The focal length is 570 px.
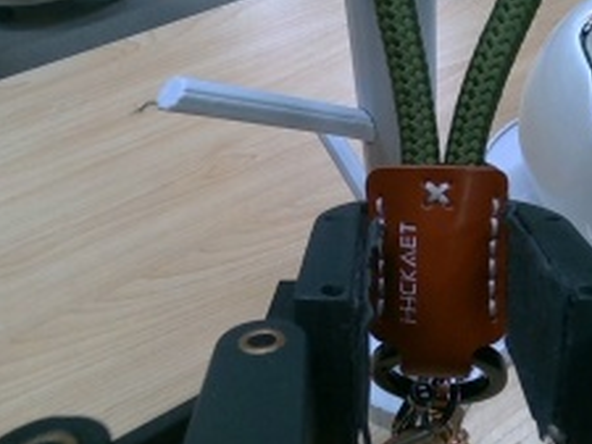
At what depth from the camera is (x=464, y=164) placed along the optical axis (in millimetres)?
101

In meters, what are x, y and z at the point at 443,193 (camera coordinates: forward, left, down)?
(0.095, -0.025, -0.005)

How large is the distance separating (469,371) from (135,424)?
7.29 inches

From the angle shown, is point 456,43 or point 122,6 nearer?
point 456,43

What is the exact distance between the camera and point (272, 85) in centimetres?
39.8

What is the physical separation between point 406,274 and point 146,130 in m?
0.313

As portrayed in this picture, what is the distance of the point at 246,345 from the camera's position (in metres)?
0.073

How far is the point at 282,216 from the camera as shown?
31.3cm

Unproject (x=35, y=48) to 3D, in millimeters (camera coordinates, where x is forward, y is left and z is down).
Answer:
(2298, 964, -654)

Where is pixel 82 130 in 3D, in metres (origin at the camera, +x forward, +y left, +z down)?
(0.393, 0.136, -0.060)

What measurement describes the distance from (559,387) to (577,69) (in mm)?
159

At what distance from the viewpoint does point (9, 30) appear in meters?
2.428

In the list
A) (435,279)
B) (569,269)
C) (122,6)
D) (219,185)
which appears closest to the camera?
(569,269)

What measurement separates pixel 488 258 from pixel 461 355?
1.8cm

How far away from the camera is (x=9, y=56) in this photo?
2277 millimetres

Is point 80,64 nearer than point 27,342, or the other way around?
point 27,342

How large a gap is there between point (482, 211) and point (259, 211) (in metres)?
0.229

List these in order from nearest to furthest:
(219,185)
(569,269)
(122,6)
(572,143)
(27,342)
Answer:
(569,269)
(572,143)
(27,342)
(219,185)
(122,6)

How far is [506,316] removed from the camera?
99mm

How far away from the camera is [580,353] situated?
73mm

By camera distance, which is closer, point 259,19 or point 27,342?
point 27,342

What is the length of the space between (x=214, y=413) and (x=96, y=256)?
0.270 metres

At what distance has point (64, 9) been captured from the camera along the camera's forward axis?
2.498m
